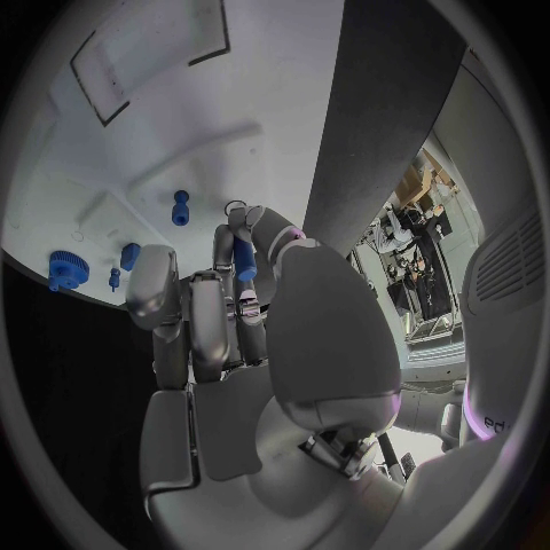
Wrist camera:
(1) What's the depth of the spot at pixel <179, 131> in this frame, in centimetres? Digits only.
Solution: 7.1
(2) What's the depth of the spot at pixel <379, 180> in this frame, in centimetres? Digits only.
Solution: 17.4
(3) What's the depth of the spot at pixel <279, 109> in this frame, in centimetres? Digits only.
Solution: 8.0
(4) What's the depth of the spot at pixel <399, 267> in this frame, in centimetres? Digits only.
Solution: 215.1
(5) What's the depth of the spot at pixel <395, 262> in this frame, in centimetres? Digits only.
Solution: 221.3
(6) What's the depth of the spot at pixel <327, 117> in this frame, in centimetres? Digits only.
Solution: 9.4
